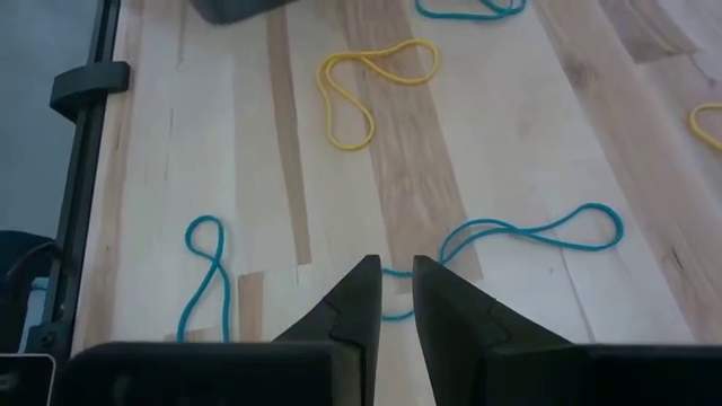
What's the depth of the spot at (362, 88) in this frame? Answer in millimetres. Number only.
249

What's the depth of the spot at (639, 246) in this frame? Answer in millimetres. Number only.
191

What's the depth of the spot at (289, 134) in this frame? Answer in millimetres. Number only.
242

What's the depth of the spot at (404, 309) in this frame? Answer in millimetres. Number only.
192

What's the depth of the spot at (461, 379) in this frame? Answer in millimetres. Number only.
69

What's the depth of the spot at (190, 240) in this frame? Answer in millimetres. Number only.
221

